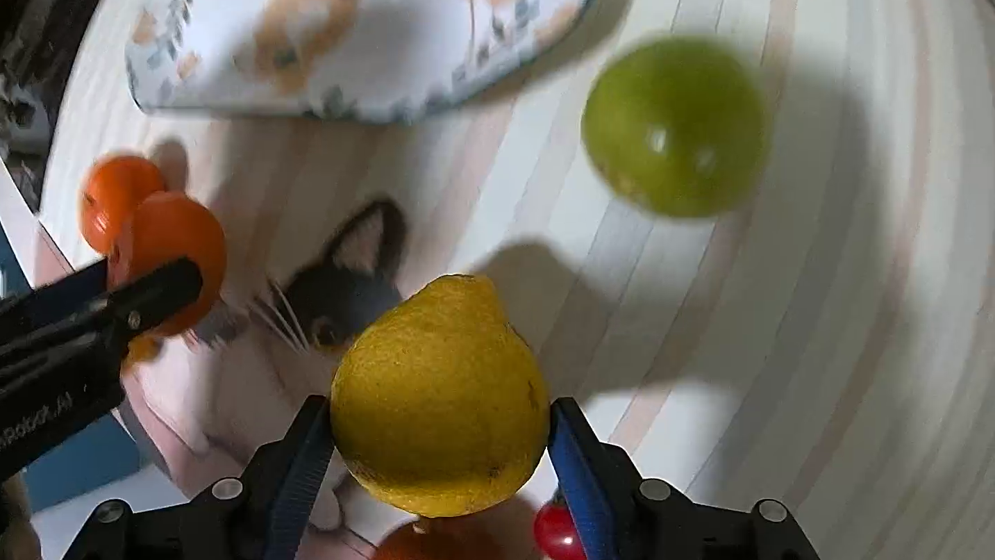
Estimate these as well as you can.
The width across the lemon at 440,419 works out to 56 millimetres.
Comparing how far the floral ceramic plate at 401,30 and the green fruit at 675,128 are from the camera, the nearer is the green fruit.
